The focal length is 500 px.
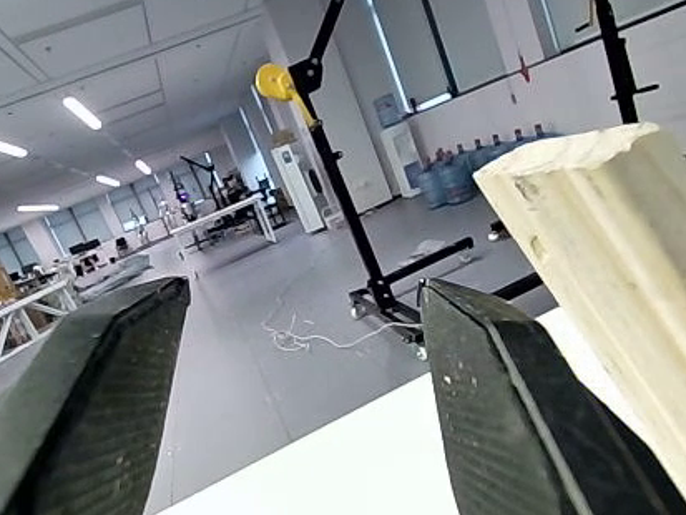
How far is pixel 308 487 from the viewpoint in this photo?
0.414 m

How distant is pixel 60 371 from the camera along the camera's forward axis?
0.201 ft

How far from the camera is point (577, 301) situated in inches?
4.98

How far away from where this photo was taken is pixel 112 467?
65mm

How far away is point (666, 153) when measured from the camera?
0.319 ft

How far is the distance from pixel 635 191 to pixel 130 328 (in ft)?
0.300

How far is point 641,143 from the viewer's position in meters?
0.096

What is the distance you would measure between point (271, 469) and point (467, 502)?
1.371 feet

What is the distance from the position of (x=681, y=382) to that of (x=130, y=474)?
0.360 ft

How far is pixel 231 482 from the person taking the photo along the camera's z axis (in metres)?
0.459

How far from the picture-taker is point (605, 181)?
0.316 feet

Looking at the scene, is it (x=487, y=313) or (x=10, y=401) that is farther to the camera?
(x=487, y=313)

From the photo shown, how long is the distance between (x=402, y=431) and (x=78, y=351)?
1.341ft

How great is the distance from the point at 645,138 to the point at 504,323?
0.164 feet

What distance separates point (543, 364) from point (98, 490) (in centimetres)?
5.8

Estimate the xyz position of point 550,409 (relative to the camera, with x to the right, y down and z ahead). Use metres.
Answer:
(0.024, 0.018, 0.061)

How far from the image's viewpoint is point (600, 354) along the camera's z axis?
0.134m

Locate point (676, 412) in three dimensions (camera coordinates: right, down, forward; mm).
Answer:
(75, 35, 119)

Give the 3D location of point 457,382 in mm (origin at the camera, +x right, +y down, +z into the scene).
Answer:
(18, 20, 83)
